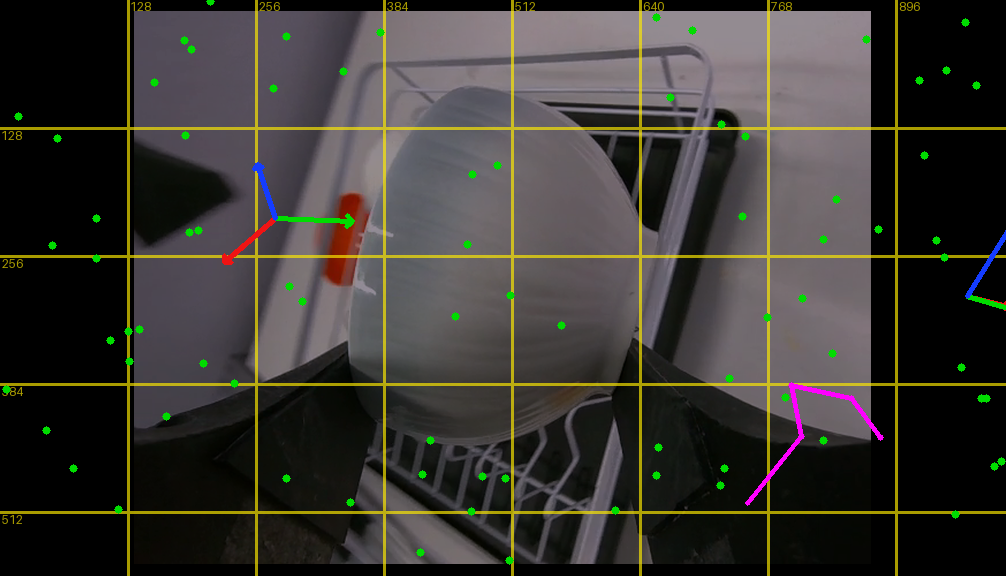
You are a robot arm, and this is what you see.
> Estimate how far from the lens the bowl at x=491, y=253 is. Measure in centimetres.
10.4 centimeters.
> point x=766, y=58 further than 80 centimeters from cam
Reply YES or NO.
NO.
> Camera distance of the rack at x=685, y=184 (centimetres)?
28.0 centimeters.
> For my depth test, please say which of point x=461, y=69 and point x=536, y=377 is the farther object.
Point x=461, y=69.
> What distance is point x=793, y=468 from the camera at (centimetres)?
5.0 centimeters.
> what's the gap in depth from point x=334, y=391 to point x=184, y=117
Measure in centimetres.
46.8 centimeters.
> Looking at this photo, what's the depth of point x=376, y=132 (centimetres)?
61.3 centimeters.
